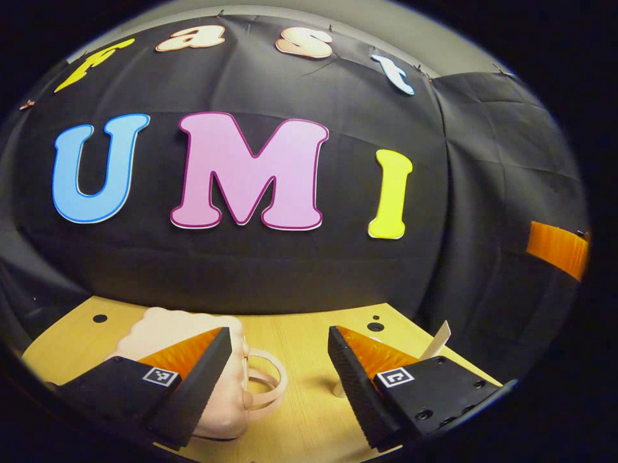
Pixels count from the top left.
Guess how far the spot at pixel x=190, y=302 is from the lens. 511 millimetres
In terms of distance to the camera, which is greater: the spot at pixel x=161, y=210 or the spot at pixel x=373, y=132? The spot at pixel x=373, y=132
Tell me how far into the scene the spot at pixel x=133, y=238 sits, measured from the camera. 382 millimetres
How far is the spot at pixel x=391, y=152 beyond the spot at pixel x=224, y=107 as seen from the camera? 189 millimetres
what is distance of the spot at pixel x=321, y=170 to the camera 504 millimetres
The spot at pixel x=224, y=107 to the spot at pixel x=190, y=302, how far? 618 millimetres
